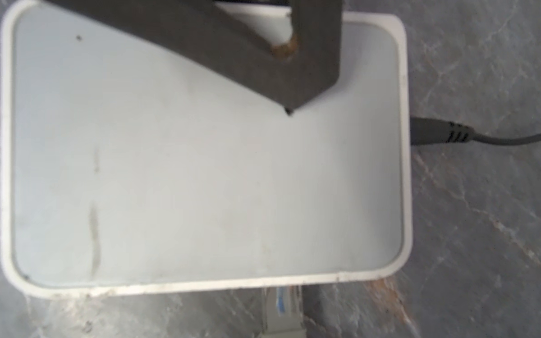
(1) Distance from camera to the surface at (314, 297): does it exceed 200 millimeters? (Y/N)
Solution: N
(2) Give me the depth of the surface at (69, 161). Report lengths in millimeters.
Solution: About 78 millimeters from the camera.
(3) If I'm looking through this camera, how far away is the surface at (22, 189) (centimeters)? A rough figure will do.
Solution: 8 centimeters, roughly.
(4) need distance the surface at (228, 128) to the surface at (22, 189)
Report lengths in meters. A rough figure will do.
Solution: They're about 0.05 meters apart.
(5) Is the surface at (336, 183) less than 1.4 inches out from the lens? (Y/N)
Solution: N
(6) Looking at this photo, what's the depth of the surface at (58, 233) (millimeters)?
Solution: Looks like 75 millimeters.
